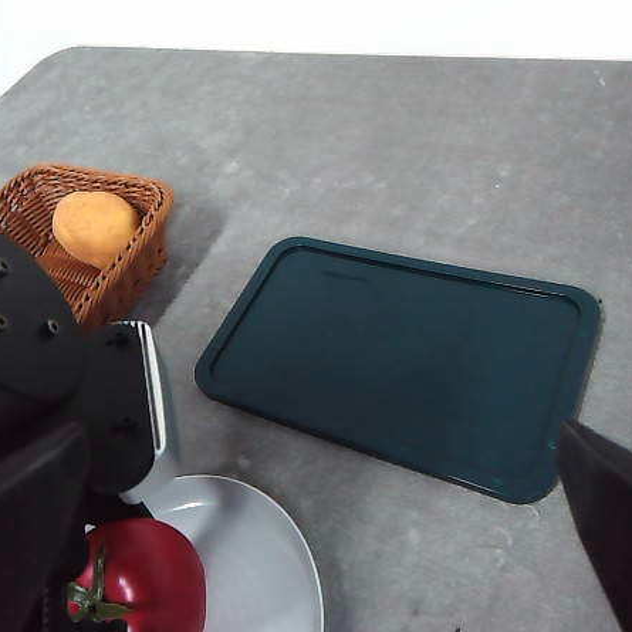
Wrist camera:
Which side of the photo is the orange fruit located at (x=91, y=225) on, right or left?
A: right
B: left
B

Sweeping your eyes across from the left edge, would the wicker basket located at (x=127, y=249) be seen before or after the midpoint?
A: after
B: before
B

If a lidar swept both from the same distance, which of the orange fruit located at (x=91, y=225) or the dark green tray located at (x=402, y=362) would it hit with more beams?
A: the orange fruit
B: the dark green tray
B

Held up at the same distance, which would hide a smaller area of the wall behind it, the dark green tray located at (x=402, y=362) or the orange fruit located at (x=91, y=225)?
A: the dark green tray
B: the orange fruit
B

